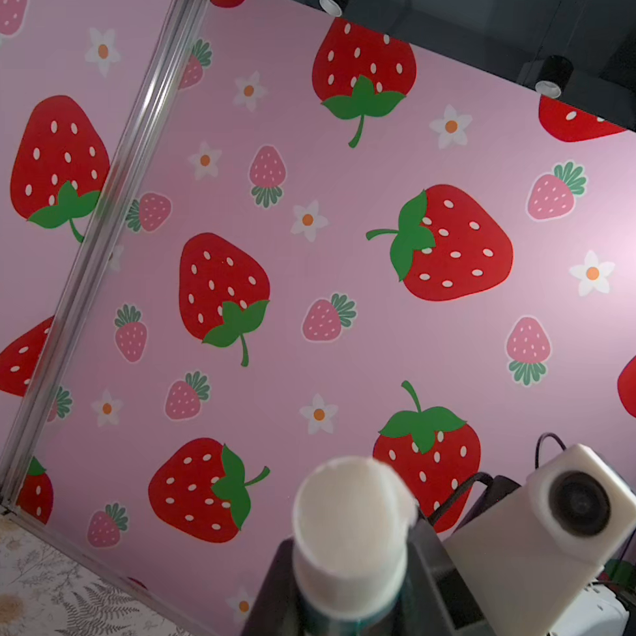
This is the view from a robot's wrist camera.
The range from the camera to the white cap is six centimetres.
